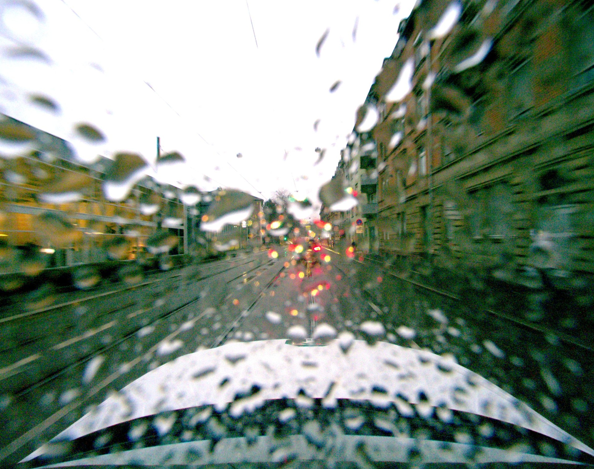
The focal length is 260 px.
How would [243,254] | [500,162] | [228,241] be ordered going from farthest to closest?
[228,241] → [243,254] → [500,162]

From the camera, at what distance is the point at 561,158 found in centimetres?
677

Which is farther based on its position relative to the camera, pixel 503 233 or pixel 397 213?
pixel 397 213

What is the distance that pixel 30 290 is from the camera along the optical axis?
8.13m

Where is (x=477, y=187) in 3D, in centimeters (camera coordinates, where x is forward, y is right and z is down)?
(1023, 716, -185)

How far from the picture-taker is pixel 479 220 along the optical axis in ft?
34.2

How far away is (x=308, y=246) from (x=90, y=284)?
1101 cm

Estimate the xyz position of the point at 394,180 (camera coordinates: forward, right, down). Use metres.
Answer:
(19.92, 7.47, -4.07)

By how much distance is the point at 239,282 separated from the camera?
9.77m

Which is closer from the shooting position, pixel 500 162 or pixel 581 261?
pixel 581 261

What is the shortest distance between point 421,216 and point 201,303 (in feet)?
24.9

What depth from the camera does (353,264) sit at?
2387 centimetres

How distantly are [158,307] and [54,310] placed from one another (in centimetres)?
252

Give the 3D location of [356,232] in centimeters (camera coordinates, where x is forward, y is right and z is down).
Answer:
(2391, 550, -18)

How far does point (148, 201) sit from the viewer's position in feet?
92.1

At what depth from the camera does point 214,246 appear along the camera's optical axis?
37.7 m

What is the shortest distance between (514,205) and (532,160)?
1.35 meters

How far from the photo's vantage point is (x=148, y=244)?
2784cm

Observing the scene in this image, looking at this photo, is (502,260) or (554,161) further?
(502,260)

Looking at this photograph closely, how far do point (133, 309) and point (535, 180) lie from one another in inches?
454

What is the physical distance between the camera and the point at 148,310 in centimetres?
591

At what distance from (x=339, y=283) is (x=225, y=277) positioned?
17.1ft

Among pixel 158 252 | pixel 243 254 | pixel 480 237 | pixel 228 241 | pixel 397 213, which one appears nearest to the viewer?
pixel 480 237
